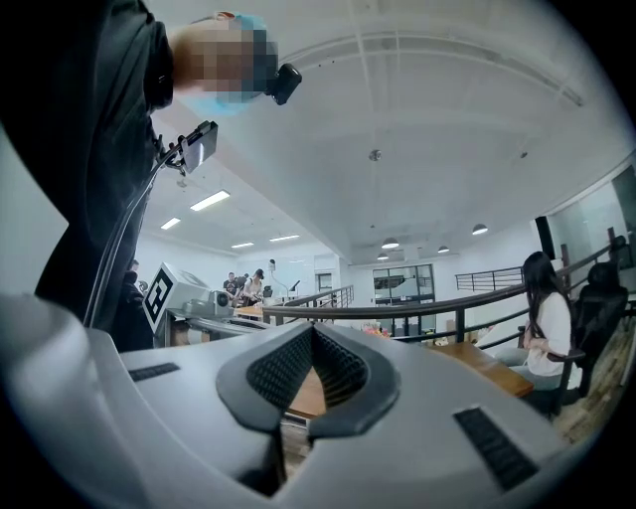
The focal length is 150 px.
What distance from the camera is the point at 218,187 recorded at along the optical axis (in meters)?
3.428

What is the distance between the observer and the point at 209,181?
314.8 cm

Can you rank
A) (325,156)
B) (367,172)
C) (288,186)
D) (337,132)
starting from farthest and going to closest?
(367,172), (325,156), (337,132), (288,186)

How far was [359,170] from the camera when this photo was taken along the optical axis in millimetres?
3069

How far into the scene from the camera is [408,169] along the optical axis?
2938mm

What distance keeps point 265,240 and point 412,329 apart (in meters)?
9.095

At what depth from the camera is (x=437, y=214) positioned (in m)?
4.765

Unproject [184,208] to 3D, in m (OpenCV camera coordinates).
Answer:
(-4.369, -1.428, 3.984)

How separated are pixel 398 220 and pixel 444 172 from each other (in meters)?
2.647

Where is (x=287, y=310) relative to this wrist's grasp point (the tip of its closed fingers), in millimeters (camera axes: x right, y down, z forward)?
(-231, 461, 1128)

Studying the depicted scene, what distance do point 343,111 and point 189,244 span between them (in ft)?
23.445

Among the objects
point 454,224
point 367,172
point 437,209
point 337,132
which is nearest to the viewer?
point 337,132

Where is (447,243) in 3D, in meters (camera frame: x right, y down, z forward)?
(6.615, -0.399, 6.099)

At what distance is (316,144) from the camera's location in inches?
95.10

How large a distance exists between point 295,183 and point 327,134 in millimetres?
1216

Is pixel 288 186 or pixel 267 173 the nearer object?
pixel 267 173

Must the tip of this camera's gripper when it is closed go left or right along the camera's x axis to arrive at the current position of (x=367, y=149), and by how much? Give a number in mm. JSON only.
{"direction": "right", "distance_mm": 1012}

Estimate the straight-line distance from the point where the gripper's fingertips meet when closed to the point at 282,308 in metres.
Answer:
1.266

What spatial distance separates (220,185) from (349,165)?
3199 mm

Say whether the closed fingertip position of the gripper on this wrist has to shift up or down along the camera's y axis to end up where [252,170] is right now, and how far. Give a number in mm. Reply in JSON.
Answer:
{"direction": "up", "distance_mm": 772}

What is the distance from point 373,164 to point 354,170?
17.11 inches

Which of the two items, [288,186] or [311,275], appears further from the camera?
[311,275]

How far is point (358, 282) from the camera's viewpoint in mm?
7687

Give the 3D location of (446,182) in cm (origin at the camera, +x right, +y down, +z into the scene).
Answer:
(360.5, -188.6, 314.0)

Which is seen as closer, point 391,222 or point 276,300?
point 276,300

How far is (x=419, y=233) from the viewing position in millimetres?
6440

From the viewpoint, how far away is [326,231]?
129.22 inches
